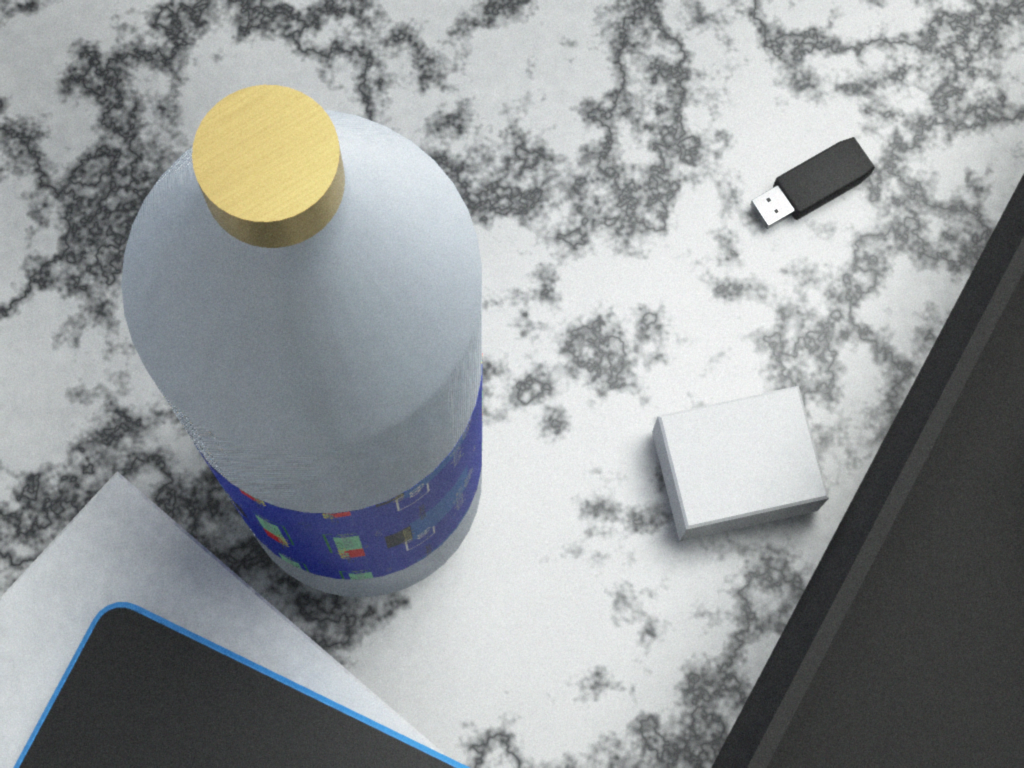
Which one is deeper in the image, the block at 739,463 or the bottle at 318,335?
The block.
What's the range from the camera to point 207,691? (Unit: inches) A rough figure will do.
Around 23 in.
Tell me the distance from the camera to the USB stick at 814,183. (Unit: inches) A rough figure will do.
Around 28 in.
